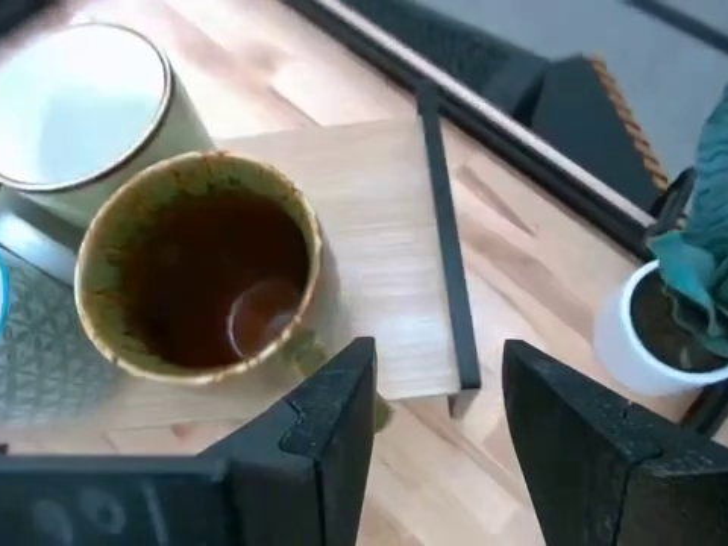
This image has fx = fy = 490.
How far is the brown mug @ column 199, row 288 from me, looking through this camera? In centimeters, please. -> 26.9 cm
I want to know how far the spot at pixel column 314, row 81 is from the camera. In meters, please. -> 0.552 m
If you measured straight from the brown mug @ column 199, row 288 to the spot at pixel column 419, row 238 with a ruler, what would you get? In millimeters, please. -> 135 mm
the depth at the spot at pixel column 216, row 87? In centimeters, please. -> 56.3 cm
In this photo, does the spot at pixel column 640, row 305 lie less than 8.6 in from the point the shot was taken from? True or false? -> false
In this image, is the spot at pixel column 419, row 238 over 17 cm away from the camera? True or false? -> true
